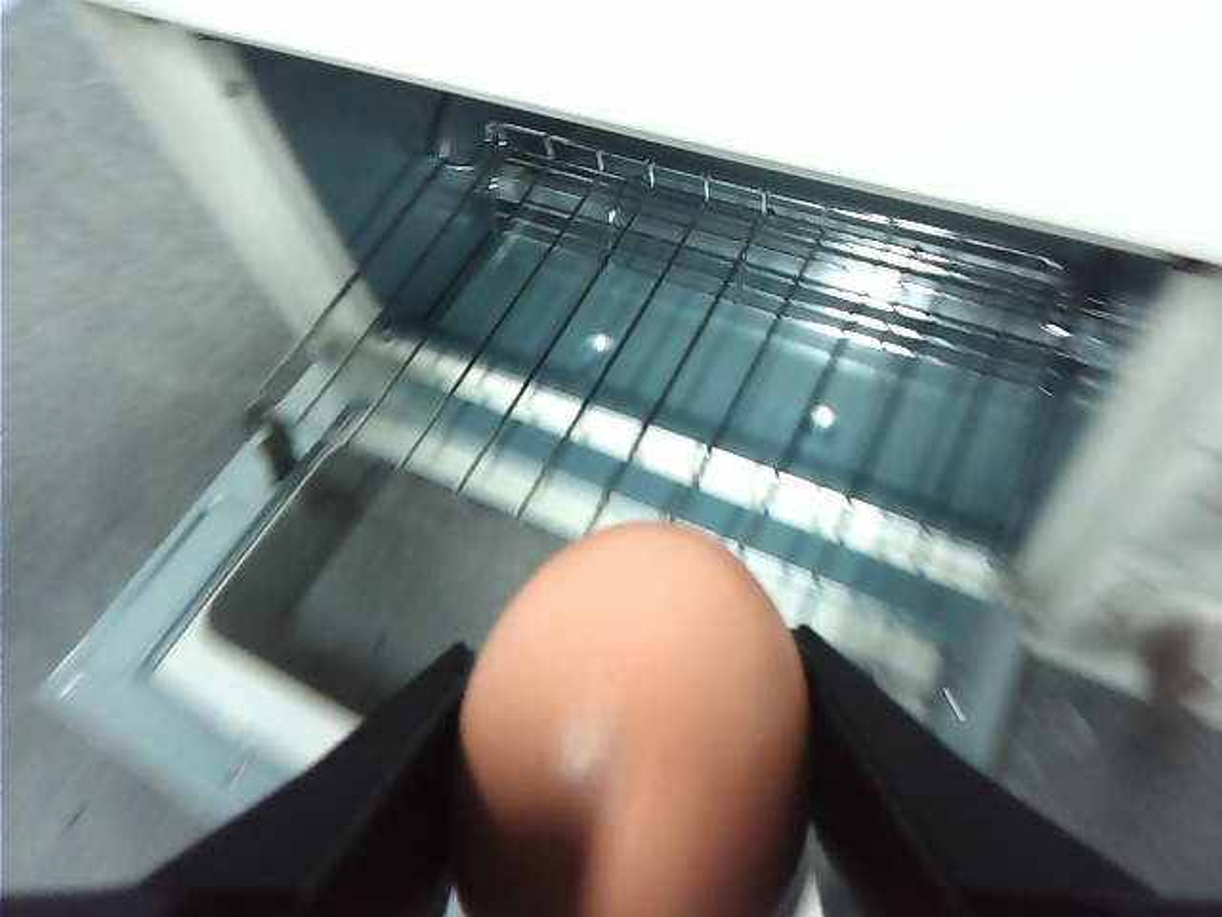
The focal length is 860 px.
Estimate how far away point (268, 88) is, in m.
0.277
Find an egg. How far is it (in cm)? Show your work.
Pixel: (634, 725)
Endpoints: (461, 720), (806, 720)
Apparent span = 806 - 461 = 345 px
Physical span ≈ 3.9 cm
Depth = focal length × physical span / apparent span = 860 × 3.9 / 345 = 9.7 cm
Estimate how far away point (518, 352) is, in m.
0.382
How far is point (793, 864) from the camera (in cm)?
9.5
